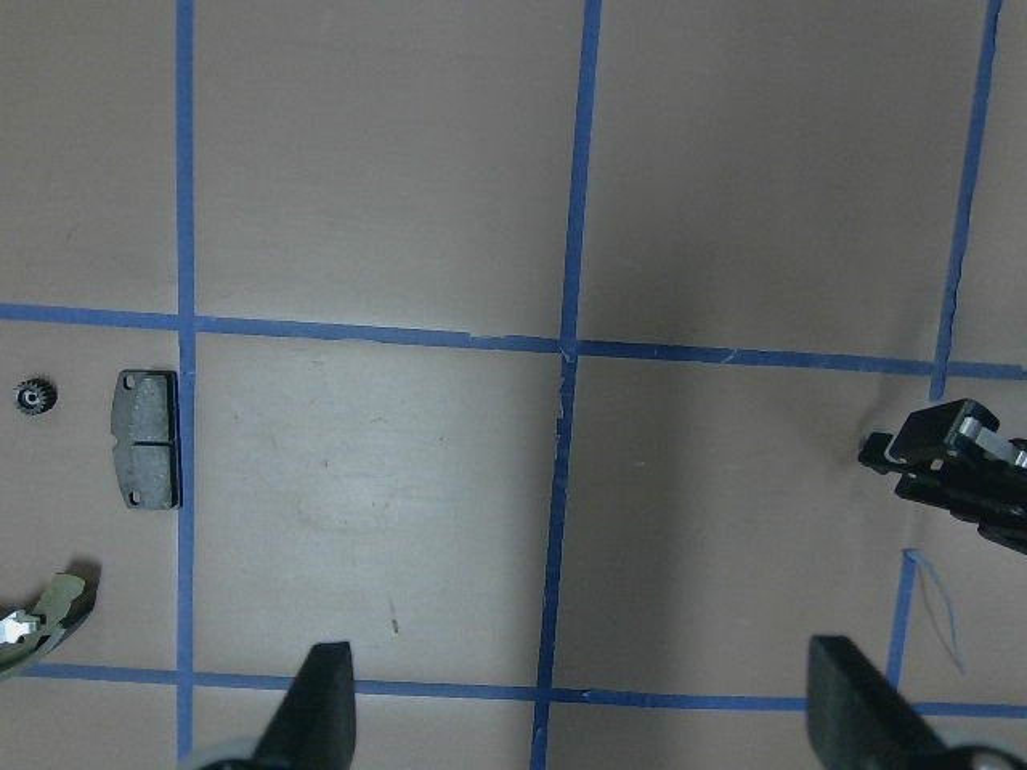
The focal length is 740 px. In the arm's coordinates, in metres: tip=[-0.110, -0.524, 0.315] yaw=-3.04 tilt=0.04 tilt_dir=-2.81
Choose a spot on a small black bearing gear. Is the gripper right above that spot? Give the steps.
Small black bearing gear: at (37, 393)
Where the gripper would land: (522, 425)
Gap right in the picture: about -0.300 m
Gap up in the picture: about 0.031 m
Picture right, in the arm's axes = (cos(yaw), sin(yaw)) = (cos(-3.04), sin(-3.04)) = (-0.995, -0.101)
Picture up, in the arm's axes = (-sin(yaw), cos(yaw)) = (0.101, -0.995)
Move = gap right * picture right + gap up * picture up = -0.300 * (-0.995, -0.101) + 0.031 * (0.101, -0.995) = (0.302, -0.001) m
Target = tip + move = (-0.110, -0.524) + (0.302, -0.001) = (0.192, -0.525) m
Distance to move = sqrt(0.302^2 + (-0.001)^2) = 0.302 m
Lined up (within 0.02 m)? 0.302 >= 0.02, so no
